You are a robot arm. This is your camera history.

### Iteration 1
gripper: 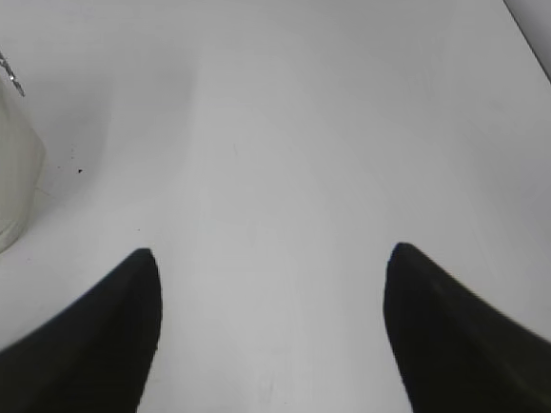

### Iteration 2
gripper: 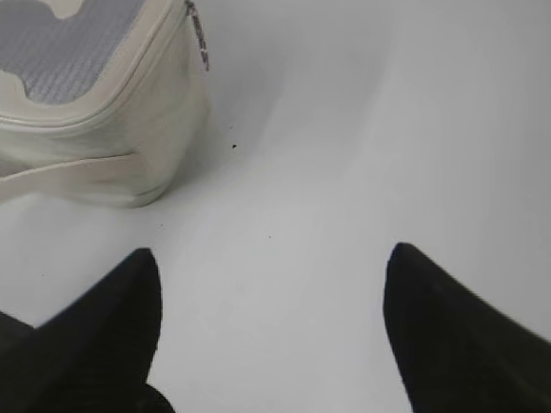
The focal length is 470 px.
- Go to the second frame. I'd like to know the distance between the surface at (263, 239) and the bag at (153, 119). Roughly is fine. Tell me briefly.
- About 12 cm apart.
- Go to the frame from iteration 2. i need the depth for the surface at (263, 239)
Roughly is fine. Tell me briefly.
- Somewhere near 35 cm.
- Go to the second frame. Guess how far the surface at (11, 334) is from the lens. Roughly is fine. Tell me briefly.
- It's about 34 cm away.
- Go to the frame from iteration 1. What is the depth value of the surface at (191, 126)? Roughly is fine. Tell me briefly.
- It's roughly 43 cm from the lens.
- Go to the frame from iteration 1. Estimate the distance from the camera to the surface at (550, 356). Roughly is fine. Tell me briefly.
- The camera is 7 cm from the surface at (550, 356).
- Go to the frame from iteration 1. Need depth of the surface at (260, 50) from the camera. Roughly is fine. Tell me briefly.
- Around 48 cm.
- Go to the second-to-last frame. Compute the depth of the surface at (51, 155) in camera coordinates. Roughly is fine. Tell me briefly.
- It's 42 cm away.
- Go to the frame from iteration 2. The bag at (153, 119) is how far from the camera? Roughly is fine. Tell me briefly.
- I'd estimate 29 cm.
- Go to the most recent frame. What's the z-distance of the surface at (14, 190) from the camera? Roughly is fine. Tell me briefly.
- Maybe 29 cm.
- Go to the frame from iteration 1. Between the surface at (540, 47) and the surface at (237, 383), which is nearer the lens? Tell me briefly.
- Looks like the surface at (237, 383).
